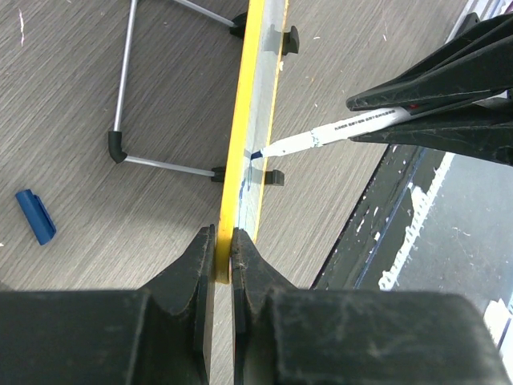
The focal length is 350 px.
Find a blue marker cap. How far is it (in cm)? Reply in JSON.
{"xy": [32, 206], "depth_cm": 25.2}
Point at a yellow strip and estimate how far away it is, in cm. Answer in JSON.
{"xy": [248, 54], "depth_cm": 13.3}
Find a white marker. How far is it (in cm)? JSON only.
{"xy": [374, 120], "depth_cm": 17.4}
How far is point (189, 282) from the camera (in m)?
0.09
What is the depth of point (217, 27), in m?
0.33
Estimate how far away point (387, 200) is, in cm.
46.9
